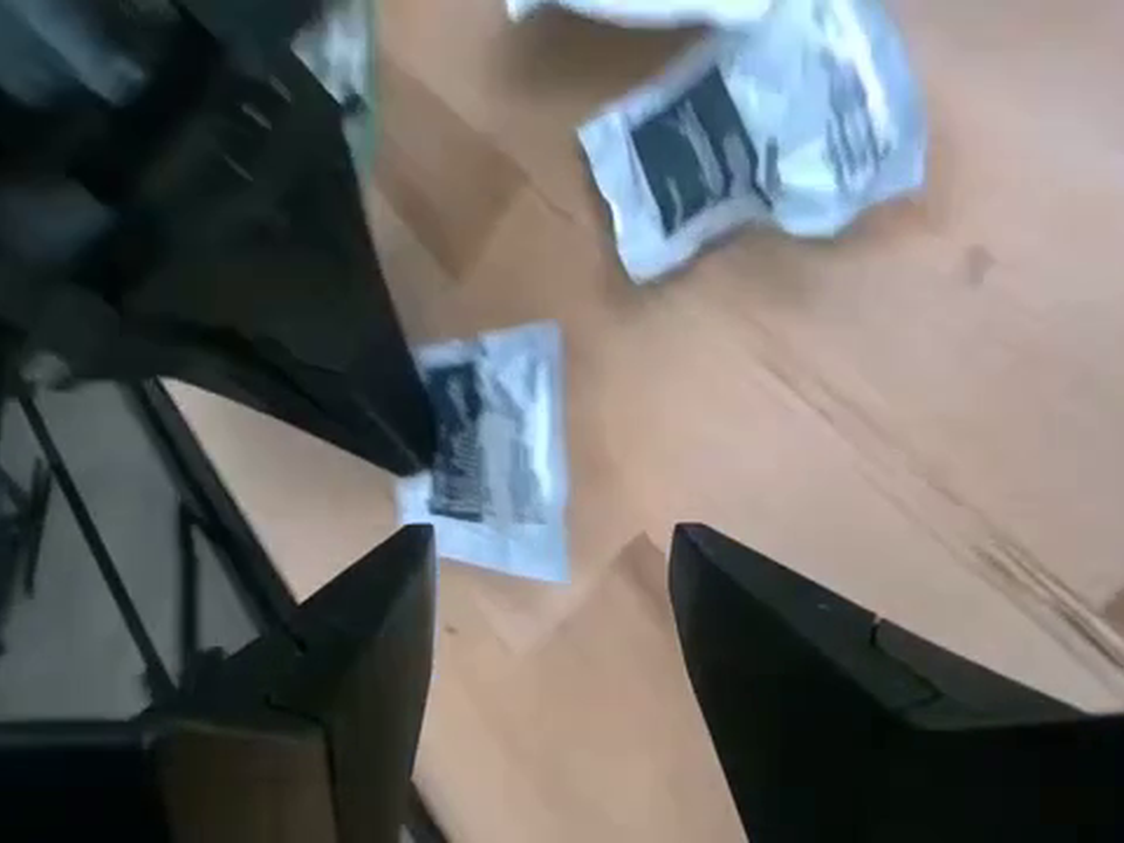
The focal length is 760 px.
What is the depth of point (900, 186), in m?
0.116
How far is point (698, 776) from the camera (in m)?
0.142
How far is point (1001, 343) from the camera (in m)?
0.112
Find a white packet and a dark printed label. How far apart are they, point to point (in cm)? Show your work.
White packet: pixel (490, 492), depth ≈ 17.0 cm
Dark printed label: pixel (694, 148), depth ≈ 13.8 cm
Difference across the image ≈ 7.6 cm
Depth difference = 17.0 − 13.8 = 3.2 cm
Total distance = √(difference across the image² + depth difference²) = √(7.6² + 3.2²) = 8.2 cm
